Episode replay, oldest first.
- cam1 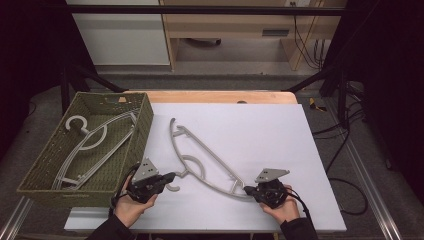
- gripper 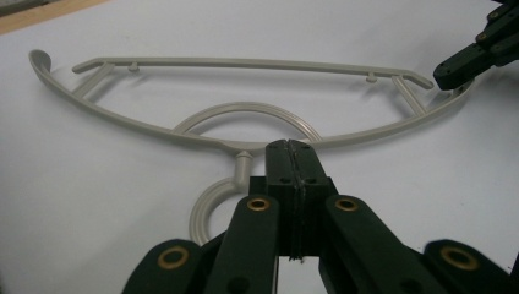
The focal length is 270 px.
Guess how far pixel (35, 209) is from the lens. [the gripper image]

18.2 centimetres

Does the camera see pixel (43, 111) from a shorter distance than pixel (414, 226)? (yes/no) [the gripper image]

no

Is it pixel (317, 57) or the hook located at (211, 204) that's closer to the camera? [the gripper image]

the hook located at (211, 204)

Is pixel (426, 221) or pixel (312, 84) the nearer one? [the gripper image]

pixel (426, 221)

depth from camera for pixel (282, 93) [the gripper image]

26.0 centimetres

